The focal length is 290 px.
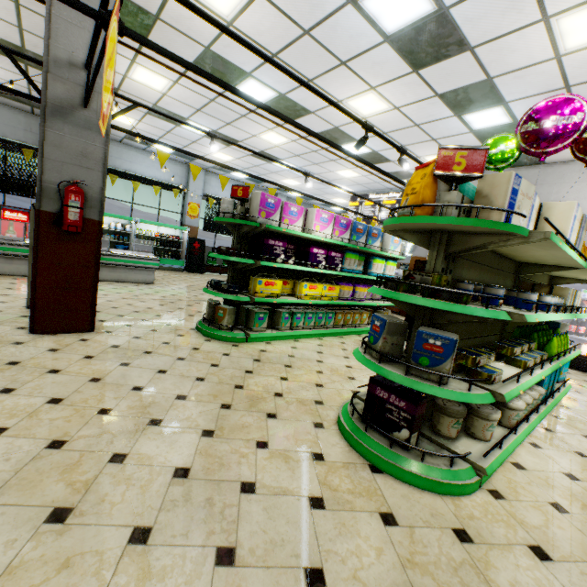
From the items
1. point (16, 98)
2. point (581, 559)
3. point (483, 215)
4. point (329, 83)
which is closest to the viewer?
point (581, 559)

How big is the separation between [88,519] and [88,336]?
308 centimetres

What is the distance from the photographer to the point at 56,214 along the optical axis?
365 cm

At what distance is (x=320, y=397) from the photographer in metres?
3.27

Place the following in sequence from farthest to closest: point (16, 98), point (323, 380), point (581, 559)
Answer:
point (16, 98)
point (323, 380)
point (581, 559)

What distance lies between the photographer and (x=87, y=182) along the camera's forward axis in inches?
149

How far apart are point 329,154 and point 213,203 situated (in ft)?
24.3

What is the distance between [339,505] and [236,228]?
4.11 m

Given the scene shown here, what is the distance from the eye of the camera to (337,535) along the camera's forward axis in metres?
1.64

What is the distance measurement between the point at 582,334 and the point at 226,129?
35.3ft

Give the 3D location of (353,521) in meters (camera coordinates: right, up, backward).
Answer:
(0.36, -1.35, -1.74)

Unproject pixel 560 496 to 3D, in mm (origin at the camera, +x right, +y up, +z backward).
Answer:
(2059, -1564, -2260)

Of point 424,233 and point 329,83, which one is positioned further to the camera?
point 329,83

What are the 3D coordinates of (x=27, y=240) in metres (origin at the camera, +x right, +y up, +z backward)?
(-6.75, 1.34, -7.44)

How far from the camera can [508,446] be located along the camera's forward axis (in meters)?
2.60

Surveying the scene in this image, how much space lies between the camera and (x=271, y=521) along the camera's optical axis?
1658 millimetres

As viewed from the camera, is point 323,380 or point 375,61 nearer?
point 323,380

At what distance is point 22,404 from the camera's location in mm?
2336

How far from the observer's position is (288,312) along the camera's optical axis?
534cm

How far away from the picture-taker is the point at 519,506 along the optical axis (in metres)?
2.08

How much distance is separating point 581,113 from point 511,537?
4.36 m

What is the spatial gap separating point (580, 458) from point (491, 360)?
54.1 inches

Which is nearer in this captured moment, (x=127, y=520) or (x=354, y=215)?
(x=127, y=520)
